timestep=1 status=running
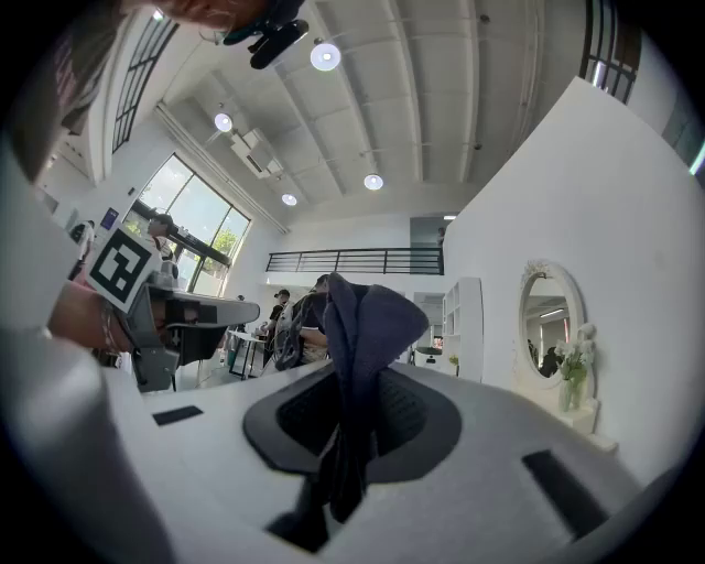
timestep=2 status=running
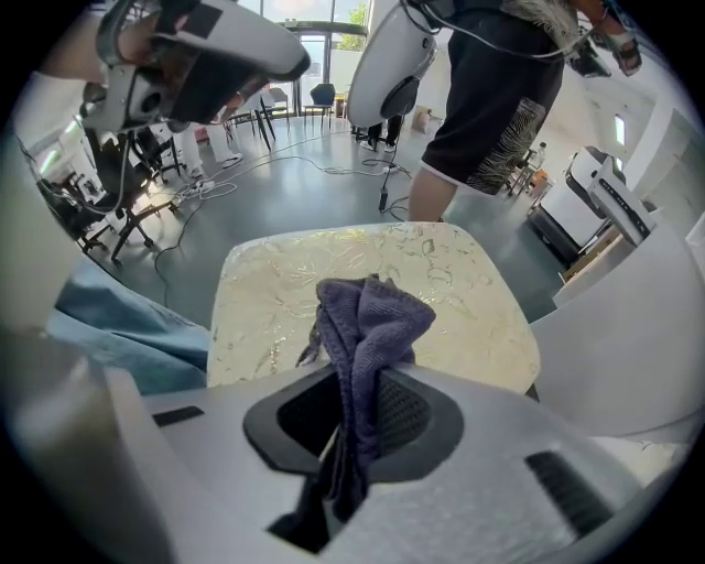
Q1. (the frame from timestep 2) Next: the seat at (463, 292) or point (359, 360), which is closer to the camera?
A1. Point (359, 360)

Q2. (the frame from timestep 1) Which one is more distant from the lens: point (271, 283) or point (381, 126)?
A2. Point (271, 283)

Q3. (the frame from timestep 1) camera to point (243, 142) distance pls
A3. Approximately 3.28m

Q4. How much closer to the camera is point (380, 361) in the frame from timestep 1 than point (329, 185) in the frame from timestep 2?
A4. 1.00m

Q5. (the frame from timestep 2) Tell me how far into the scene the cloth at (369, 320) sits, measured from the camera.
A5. Approximately 0.10m

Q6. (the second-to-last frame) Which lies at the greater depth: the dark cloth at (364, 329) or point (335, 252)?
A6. Point (335, 252)

